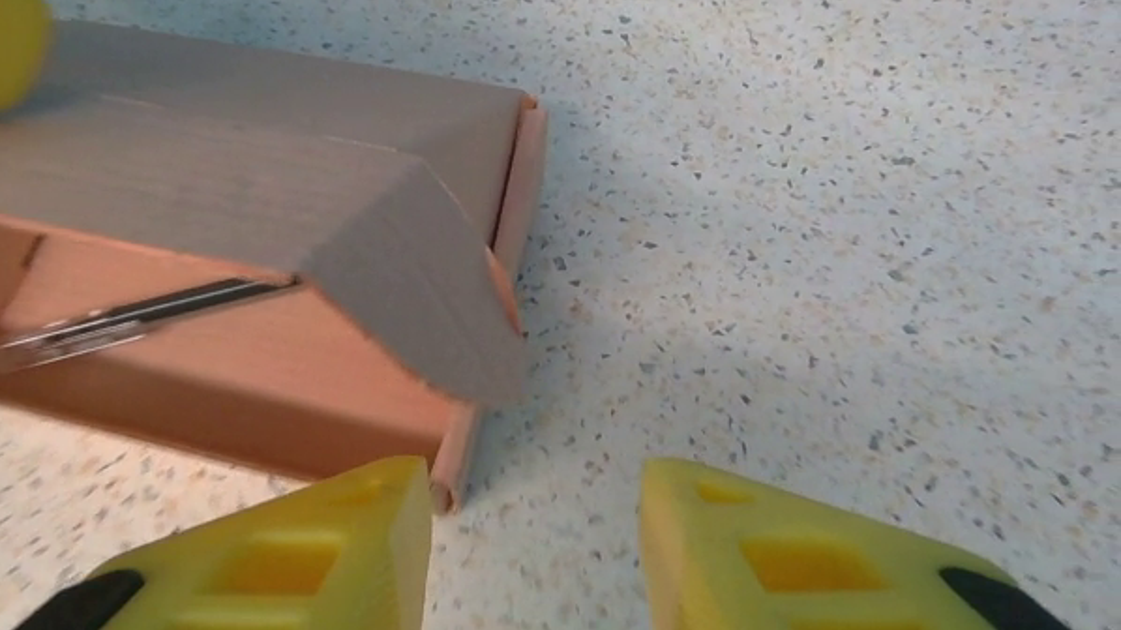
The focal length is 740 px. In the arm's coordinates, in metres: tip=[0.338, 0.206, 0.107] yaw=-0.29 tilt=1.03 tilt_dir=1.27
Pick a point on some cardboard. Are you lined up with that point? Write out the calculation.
Cardboard: pixel (169, 162)
Going straight down, the gripper lands at: (528, 588)
Offset right in the image ≈ -0.044 m
Offset up in the image ≈ 0.033 m
Image right, in the arm's axes = (cos(yaw), sin(yaw)) = (cos(-0.29), sin(-0.29)) = (0.958, -0.286)
Image up, in the arm's axes = (-sin(yaw), cos(yaw)) = (0.286, 0.958)
Move = offset right × image right + offset up × image up = -0.044 × (0.958, -0.286) + 0.033 × (0.286, 0.958) = (-0.033, 0.044) m
New position = tip + move = (0.338, 0.206) + (-0.033, 0.044) = (0.305, 0.250) m
Length of the move = √((-0.033)² + 0.044²) = 0.055 m
Lined up (within 0.02 m)? 0.055 ≥ 0.02, so no
